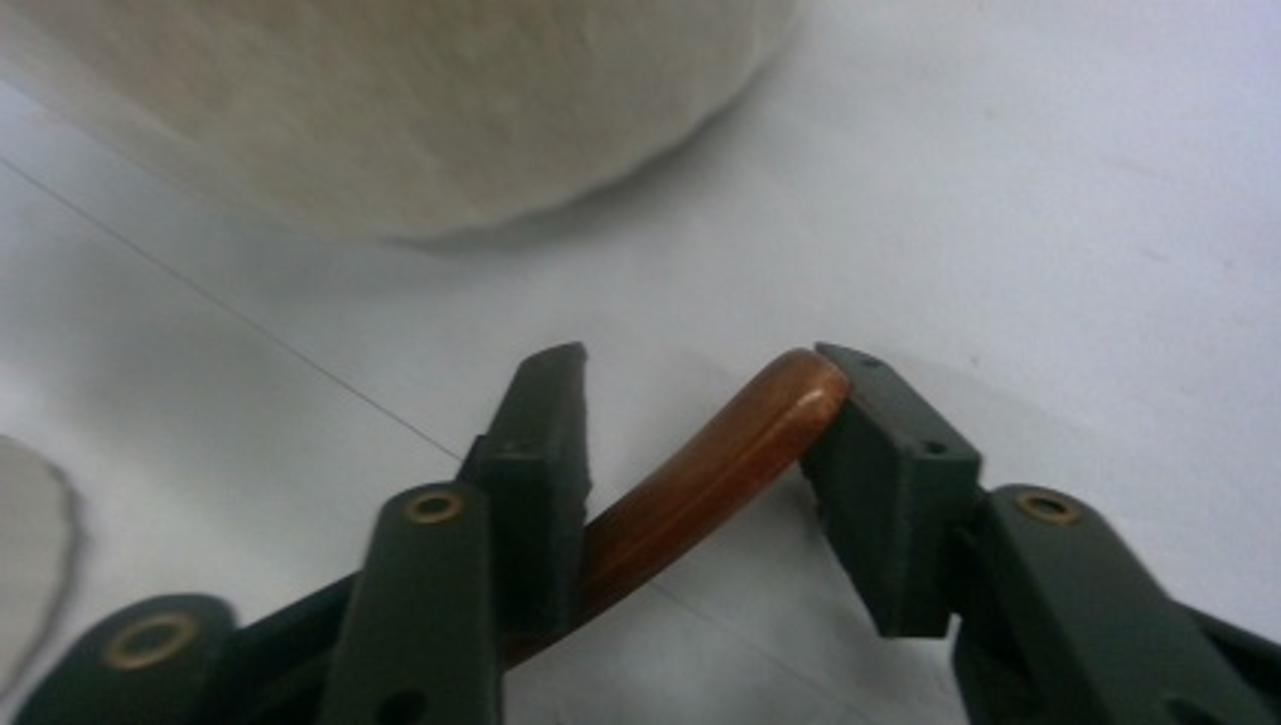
Q: What's the distance from my viewpoint to the handle in millimetres?
A: 82 mm
Q: How long is it, the handle in millimetres?
A: 43 mm
